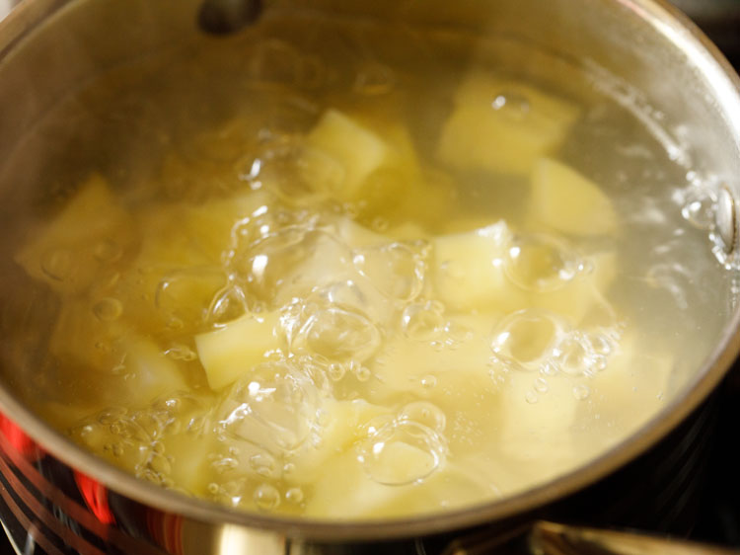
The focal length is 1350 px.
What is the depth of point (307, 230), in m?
0.365
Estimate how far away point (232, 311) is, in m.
0.344
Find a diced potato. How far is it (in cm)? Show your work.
Location: (390, 500)
Endpoints: (311, 496), (492, 490)
Apparent size = sqrt((492 - 311)**2 + (496 - 490)**2) = 181 px
True size ~ 4.0 cm
Distance from the camera = focal length * true size / apparent size = 1350 * 4.0 / 181 = 29.8 cm
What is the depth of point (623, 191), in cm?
37.8
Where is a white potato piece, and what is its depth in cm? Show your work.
Location: (502, 125)
Endpoints: (440, 136), (577, 114)
Apparent size = sqrt((577 - 440)**2 + (136 - 114)**2) = 139 px
True size ~ 4.1 cm
Distance from the camera = focal length * true size / apparent size = 1350 * 4.1 / 139 = 39.8 cm
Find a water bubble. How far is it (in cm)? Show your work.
Location: (270, 409)
Endpoints: (220, 433), (317, 386)
Apparent size = sqrt((317 - 220)**2 + (433 - 386)**2) = 108 px
True size ~ 2.5 cm
Distance from the camera = focal length * true size / apparent size = 1350 * 2.5 / 108 = 31.2 cm
